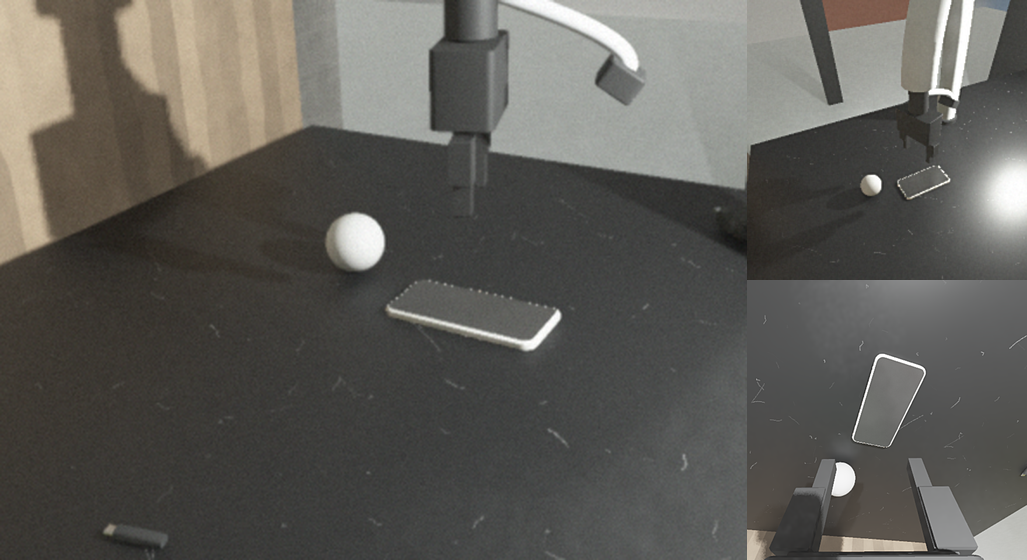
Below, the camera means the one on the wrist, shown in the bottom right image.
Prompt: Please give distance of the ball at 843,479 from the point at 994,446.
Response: 286 millimetres

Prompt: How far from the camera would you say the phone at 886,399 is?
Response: 207 millimetres

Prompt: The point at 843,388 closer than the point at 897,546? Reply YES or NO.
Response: YES

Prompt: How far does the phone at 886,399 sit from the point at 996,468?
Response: 303 millimetres

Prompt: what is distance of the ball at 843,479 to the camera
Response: 233 millimetres

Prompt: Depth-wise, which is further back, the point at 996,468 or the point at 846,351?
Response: the point at 996,468

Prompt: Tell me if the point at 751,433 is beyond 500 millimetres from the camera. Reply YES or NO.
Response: NO

